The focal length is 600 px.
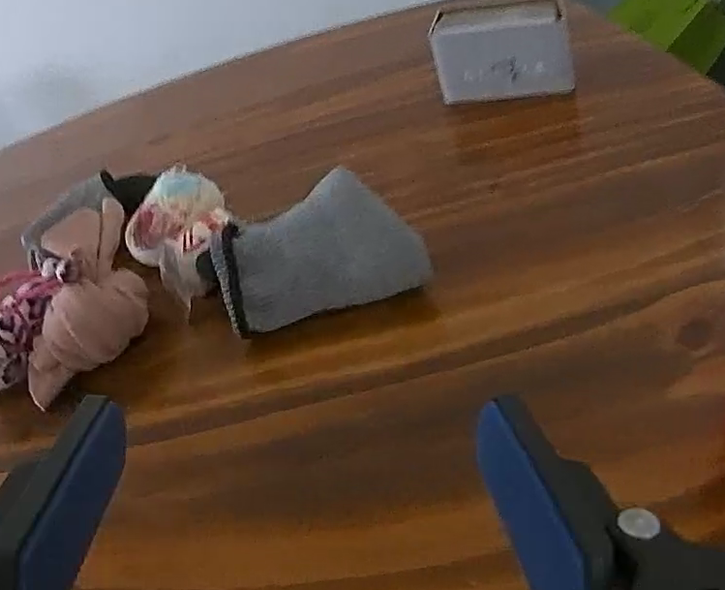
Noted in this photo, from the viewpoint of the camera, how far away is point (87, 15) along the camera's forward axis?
5.517 ft

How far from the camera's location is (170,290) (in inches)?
13.19

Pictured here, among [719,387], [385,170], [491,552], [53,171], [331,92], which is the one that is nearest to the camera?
[491,552]

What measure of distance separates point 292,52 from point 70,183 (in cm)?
30.2

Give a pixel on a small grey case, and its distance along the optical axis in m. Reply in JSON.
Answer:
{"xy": [499, 61], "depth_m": 0.417}

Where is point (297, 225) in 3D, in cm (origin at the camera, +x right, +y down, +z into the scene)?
(-3.1, -3.3, 28.3)

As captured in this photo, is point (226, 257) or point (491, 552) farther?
point (226, 257)

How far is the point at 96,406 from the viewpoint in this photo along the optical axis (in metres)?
0.102

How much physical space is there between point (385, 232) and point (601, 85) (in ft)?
0.844

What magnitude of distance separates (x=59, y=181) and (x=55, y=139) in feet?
0.553

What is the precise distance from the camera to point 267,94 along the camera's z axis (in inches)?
22.50

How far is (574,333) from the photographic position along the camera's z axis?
251 millimetres

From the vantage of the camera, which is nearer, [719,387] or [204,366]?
[719,387]

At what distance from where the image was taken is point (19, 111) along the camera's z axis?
1.893 meters

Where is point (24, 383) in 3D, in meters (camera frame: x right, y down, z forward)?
(-0.204, 0.058, 0.319)

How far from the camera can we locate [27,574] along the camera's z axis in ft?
0.208

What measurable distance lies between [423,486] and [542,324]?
3.68 inches

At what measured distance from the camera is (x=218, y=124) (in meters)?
0.546
